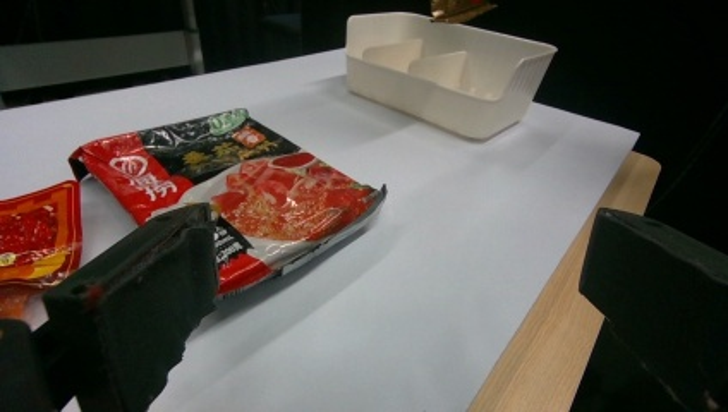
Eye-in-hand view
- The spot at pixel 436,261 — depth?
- approx. 10.0 in
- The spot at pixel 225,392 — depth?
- approx. 6.7 in
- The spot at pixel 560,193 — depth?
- approx. 13.7 in
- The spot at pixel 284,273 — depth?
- approx. 8.5 in
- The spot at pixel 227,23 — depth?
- approx. 90.6 in
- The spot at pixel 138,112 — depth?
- approx. 15.9 in
